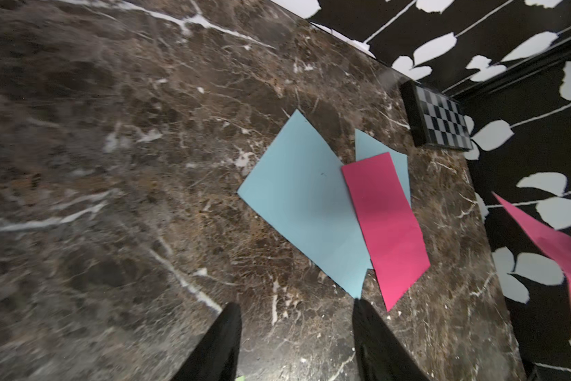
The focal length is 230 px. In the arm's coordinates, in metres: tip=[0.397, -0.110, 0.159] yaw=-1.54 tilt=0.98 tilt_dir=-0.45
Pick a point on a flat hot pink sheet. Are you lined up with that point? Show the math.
Flat hot pink sheet: at (384, 225)
Spot straight below the gripper: (203, 289)
Gap right in the image ≈ 0.273 m
Gap up in the image ≈ 0.079 m
Image right, in the arm's axes = (cos(yaw), sin(yaw)) = (cos(-1.54), sin(-1.54)) = (0.031, -1.000)
Image up, in the arm's axes = (-sin(yaw), cos(yaw)) = (1.000, 0.031)
Move = gap right × image right + gap up × image up = 0.273 × (0.031, -1.000) + 0.079 × (1.000, 0.031) = (0.087, -0.271) m
New position = tip + move = (0.397, -0.110) + (0.087, -0.271) = (0.484, -0.381) m
Length of the move = √(0.087² + (-0.271)²) = 0.285 m
Lined up (within 0.02 m)? 0.285 ≥ 0.02, so no
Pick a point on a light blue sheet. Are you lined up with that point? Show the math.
Light blue sheet: at (302, 200)
Spot straight below the gripper: (203, 289)
Gap right in the image ≈ 0.109 m
Gap up in the image ≈ 0.093 m
Image right, in the arm's axes = (cos(yaw), sin(yaw)) = (cos(-1.54), sin(-1.54)) = (0.031, -1.000)
Image up, in the arm's axes = (-sin(yaw), cos(yaw)) = (1.000, 0.031)
Move = gap right × image right + gap up × image up = 0.109 × (0.031, -1.000) + 0.093 × (1.000, 0.031) = (0.096, -0.106) m
New position = tip + move = (0.397, -0.110) + (0.096, -0.106) = (0.493, -0.216) m
Length of the move = √(0.096² + (-0.106)²) = 0.143 m
Lined up (within 0.02 m)? 0.143 ≥ 0.02, so no
